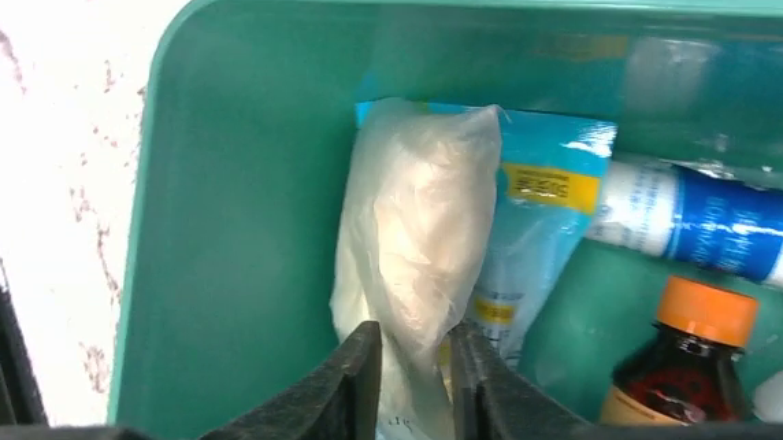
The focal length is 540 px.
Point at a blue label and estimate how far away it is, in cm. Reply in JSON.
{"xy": [731, 224], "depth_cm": 16.7}
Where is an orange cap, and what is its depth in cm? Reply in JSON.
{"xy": [704, 310], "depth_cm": 16.6}
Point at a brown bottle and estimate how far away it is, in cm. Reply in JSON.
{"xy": [679, 379], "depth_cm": 16.6}
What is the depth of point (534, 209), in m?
0.180
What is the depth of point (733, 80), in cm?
11.6
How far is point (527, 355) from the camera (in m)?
0.217
